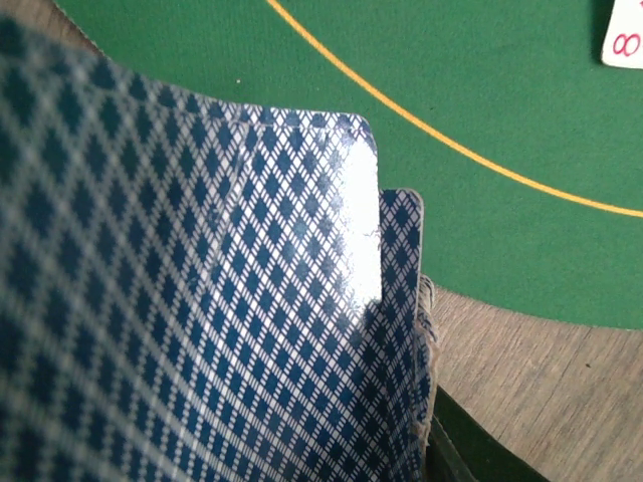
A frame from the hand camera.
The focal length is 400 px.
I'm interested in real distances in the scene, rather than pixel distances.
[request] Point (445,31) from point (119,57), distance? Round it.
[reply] I'd say 8 centimetres.
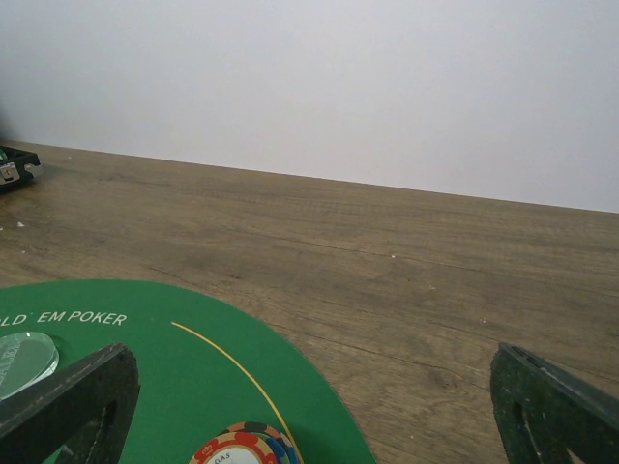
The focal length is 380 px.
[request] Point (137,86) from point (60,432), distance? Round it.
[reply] I'd say 60 centimetres.
